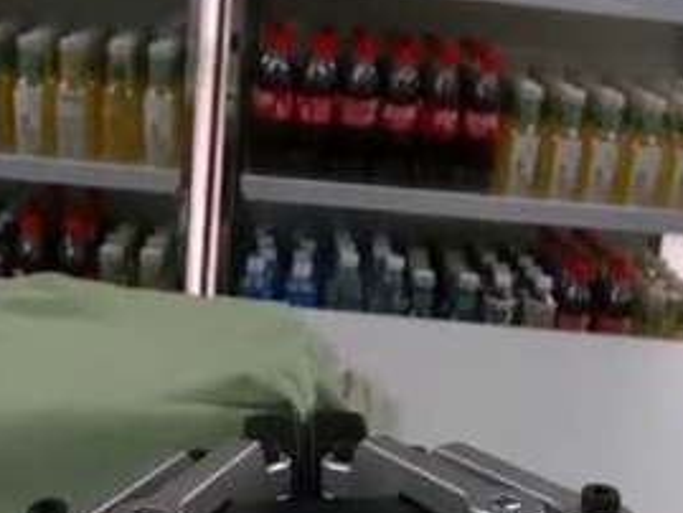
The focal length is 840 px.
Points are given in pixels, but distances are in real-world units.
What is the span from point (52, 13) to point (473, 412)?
4.673 feet

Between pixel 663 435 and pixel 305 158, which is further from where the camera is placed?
pixel 305 158

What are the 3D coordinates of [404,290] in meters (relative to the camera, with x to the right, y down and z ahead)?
(0.114, 0.063, 1.519)

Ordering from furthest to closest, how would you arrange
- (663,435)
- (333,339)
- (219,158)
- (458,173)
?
(458,173), (219,158), (333,339), (663,435)

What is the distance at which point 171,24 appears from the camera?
1.660 metres

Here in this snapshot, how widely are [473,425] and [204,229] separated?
0.908 meters

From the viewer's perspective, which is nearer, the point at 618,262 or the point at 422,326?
the point at 422,326

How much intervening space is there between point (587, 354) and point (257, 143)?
91.0 centimetres

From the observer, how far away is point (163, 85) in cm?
139.9

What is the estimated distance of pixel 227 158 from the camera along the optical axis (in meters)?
1.352

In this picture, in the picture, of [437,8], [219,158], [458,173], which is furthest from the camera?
[437,8]

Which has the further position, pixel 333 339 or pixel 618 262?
pixel 618 262

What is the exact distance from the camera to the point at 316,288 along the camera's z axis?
1.516 m

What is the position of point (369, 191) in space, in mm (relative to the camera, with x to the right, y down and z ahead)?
(46, -107, 1425)

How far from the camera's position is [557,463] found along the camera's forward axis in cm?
46.7

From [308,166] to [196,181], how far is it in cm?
22.0

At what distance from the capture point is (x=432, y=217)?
5.507 ft

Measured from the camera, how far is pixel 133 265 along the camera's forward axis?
1500mm

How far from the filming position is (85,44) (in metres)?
1.401

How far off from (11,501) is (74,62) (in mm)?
1186

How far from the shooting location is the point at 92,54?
1.420 meters

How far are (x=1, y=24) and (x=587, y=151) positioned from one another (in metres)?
1.030

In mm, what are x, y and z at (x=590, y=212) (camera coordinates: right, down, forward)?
(432, -76, 1477)
